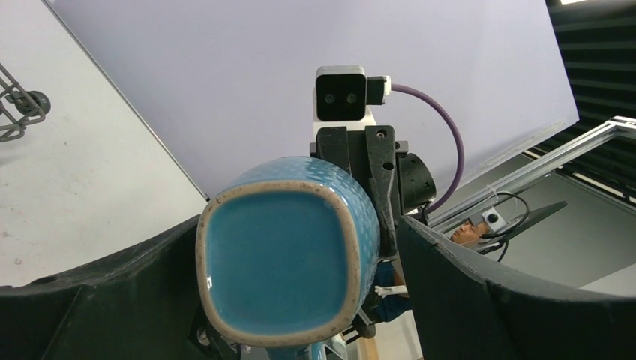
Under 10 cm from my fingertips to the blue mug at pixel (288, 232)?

Yes.

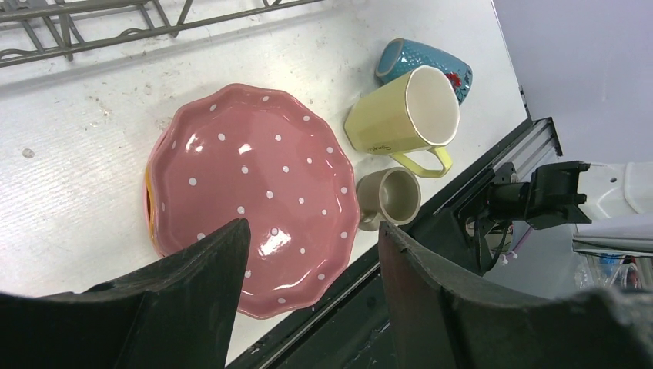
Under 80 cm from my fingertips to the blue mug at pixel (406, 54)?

Yes.

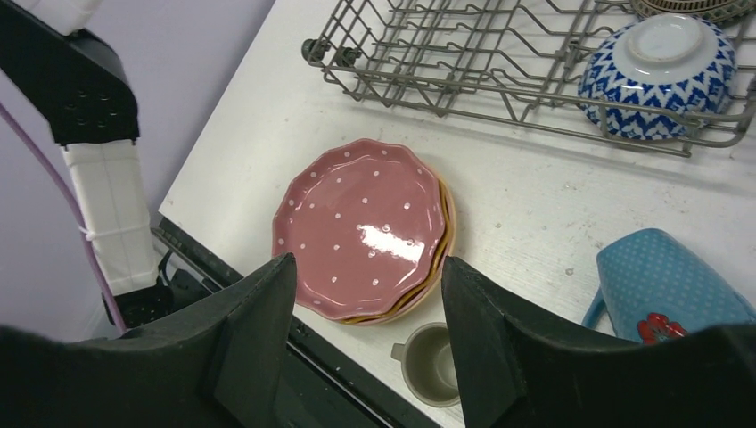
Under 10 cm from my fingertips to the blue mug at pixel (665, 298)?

No.

